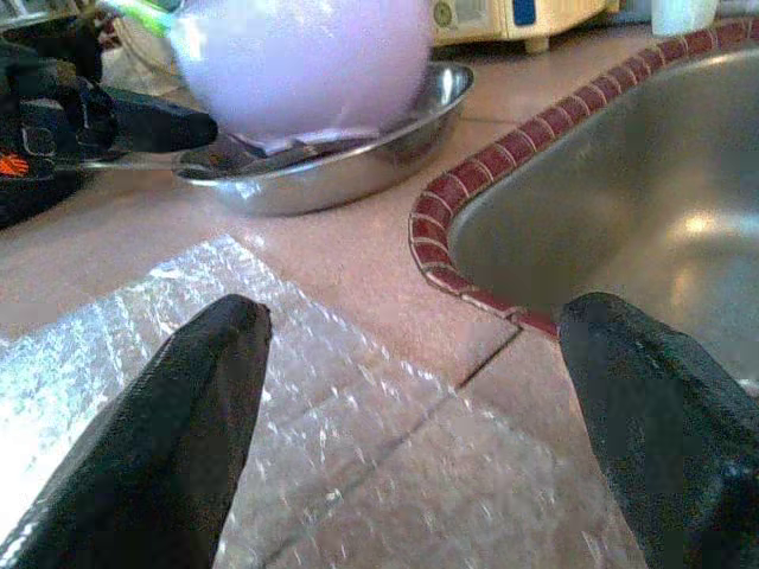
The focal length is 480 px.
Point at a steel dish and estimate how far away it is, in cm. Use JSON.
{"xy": [357, 160], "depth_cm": 22.0}
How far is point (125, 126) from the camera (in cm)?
22.7
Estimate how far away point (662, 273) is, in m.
0.344
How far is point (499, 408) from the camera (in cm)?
11.6
